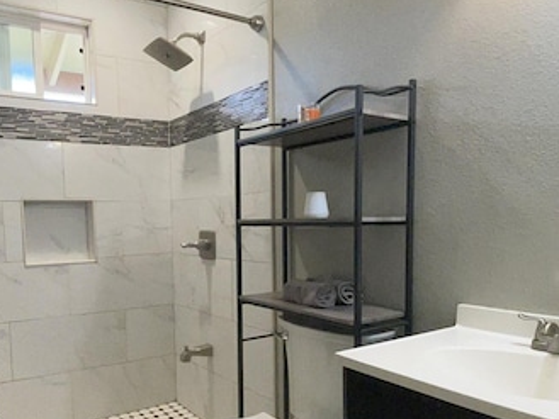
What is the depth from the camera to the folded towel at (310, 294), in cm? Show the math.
Opposite edges: (282, 292), (337, 295)
Real size parallel to the image plane ~ 18.1 cm
Apparent size = sqrt((337 - 282)**2 + (295 - 292)**2) = 55 px
Focal length ~ 500 px
Depth = focal length * real size / apparent size = 500 * 18.1 / 55 = 164.5 cm
